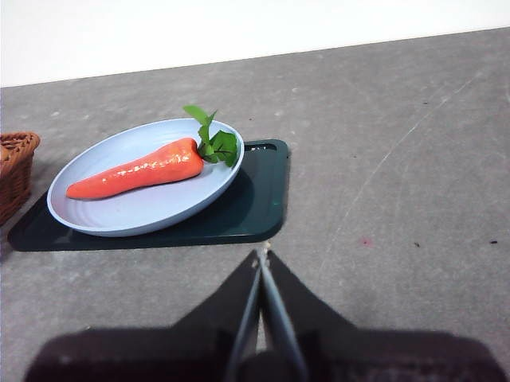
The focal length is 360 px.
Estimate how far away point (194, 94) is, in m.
0.607
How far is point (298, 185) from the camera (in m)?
0.353
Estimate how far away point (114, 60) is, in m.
0.760
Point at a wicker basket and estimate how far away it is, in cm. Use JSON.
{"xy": [20, 145], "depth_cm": 37.6}
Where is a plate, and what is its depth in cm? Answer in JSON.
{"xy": [144, 210], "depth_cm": 34.4}
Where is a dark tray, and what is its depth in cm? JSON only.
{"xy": [247, 214], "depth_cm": 32.1}
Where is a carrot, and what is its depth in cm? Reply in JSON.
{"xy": [178, 161], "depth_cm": 35.5}
